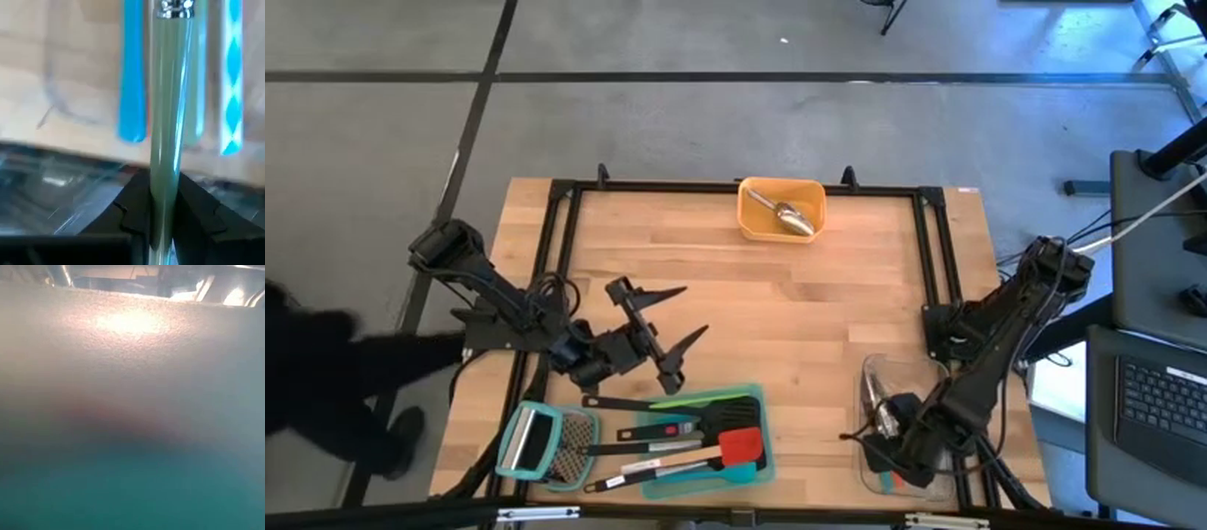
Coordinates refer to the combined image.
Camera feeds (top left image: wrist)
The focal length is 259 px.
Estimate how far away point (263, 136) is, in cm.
18.2
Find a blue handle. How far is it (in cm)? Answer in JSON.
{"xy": [133, 68], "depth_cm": 15.7}
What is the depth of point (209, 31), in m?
0.136
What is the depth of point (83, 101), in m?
0.183
